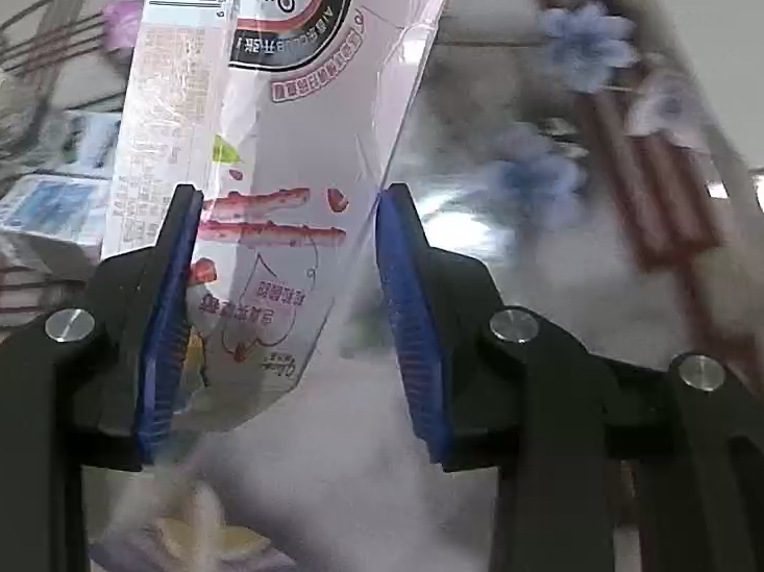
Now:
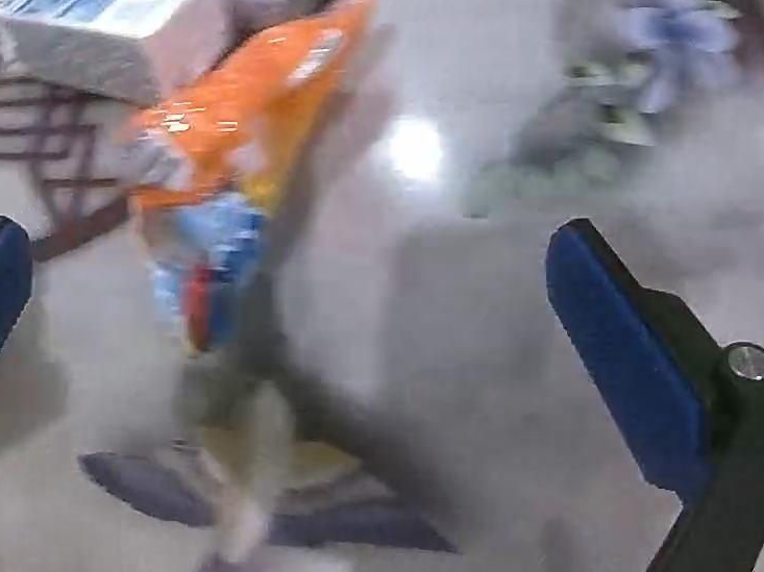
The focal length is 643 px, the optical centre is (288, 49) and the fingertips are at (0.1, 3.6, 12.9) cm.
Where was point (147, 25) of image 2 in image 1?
[97, 233]
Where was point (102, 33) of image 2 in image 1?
[68, 242]
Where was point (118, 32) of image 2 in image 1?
[78, 242]
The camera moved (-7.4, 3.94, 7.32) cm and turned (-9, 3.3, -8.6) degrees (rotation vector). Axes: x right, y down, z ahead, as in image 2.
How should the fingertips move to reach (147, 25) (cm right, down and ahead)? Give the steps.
Same point in image 1: (97, 233)
Lens distortion: too large to triangulate
Estimated depth ≈ 24.5 cm
Right of the camera = (x − centre x) × depth ÷ focal length = (147 − 288) × 24.5 ÷ 643 = -5.4 cm
Down from the camera = (y − centre y) × depth ÷ focal length = (25 − 49) × 24.5 ÷ 643 = -0.9 cm
From the fingertips = (right, down, depth) − fingertips = (-5.4, -0.9, 24.5) − (0.1, 3.6, 12.9) = (-5.5, -4.5, 11.6) cm
Between the fingers? no
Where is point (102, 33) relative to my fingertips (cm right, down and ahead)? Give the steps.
Same point in image 1: (68, 242)
Lens distortion: too large to triangulate
Estimated depth ≈ 24.9 cm
Right of the camera ≈ -7.4 cm
Down from the camera ≈ -0.6 cm
From the fingertips = (right, down, depth) − fingertips = (-7.4, -0.6, 24.9) − (0.1, 3.6, 12.9) = (-7.5, -4.2, 12.0) cm
Between the fingers? no
